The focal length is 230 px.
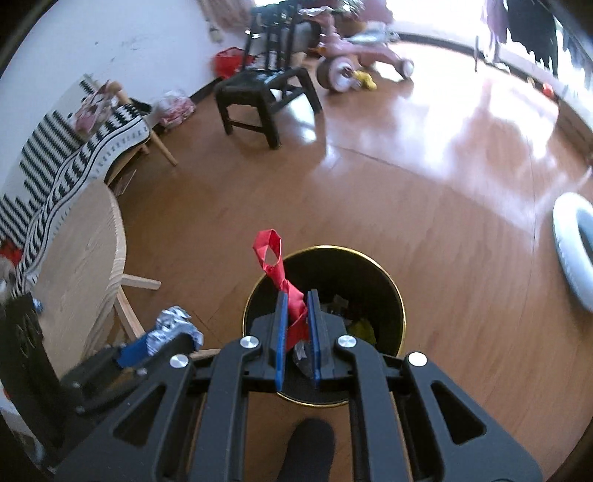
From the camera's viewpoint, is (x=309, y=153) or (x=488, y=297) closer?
(x=488, y=297)

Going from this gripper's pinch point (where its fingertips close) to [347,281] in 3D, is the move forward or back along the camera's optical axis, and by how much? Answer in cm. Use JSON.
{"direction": "forward", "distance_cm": 31.0}

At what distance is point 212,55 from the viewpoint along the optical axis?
1.431 meters

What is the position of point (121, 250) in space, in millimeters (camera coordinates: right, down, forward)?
(-230, 10, 231)

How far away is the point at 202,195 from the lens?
2.988ft

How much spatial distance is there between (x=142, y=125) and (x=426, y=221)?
1.271m

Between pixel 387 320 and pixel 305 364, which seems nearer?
pixel 387 320

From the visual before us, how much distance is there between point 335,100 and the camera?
1045mm

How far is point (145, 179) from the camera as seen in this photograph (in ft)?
3.900

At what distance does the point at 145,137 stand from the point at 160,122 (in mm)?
772

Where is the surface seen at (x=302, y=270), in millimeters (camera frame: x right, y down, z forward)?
(9, 52, 418)

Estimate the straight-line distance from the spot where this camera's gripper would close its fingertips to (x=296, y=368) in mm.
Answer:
362

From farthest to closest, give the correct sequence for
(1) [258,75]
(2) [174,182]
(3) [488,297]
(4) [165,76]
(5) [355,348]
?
(4) [165,76], (2) [174,182], (1) [258,75], (3) [488,297], (5) [355,348]

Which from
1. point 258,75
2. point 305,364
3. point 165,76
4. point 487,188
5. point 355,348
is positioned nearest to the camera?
point 355,348

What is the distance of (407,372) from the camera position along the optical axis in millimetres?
60

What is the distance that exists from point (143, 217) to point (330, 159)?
96.6 centimetres

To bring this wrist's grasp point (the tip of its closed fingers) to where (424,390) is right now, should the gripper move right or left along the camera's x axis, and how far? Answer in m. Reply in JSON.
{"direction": "right", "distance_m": 0.037}

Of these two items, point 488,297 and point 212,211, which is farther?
point 212,211

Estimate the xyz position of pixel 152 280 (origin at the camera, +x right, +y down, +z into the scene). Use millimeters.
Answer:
(-540, 140, 712)

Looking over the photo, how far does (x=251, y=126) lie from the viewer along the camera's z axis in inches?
36.75

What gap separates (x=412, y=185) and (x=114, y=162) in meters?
1.273

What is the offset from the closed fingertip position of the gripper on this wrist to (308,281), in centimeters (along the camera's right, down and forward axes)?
(2.1, 4.5, 33.4)

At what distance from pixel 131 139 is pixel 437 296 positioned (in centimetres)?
136.3

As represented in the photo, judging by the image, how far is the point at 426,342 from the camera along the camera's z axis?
0.464m

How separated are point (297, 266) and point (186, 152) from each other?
1.174 metres

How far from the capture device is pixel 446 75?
40.53 inches

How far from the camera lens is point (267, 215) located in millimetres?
763
